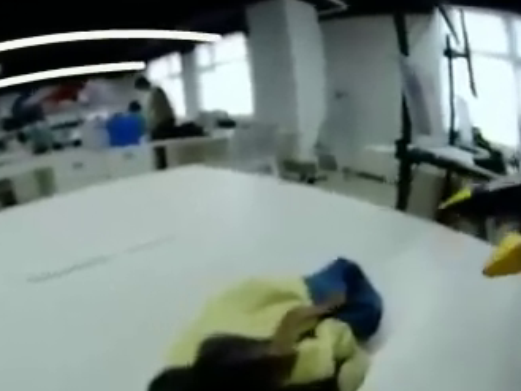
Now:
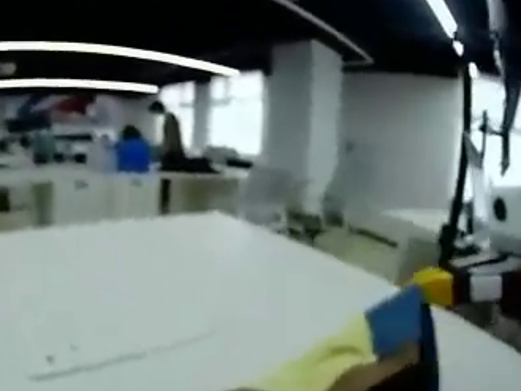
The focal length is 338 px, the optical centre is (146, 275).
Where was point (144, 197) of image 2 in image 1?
[139, 167]
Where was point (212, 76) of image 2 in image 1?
[195, 44]
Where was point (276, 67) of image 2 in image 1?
[252, 27]
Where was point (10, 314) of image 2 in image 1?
[18, 252]
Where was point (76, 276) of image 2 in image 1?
[68, 223]
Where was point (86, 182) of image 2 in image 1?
[82, 162]
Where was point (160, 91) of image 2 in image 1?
[147, 66]
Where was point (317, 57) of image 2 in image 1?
[291, 11]
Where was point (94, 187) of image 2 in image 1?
[90, 166]
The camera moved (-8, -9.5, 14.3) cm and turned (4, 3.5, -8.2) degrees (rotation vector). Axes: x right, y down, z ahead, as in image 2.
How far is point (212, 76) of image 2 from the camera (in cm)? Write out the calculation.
In image 1: (195, 44)
Lens distortion: too large to triangulate
Depth ≈ 517.4 cm
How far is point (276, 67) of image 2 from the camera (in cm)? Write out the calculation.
In image 1: (252, 27)
Lens distortion: too large to triangulate
Depth ≈ 370.7 cm
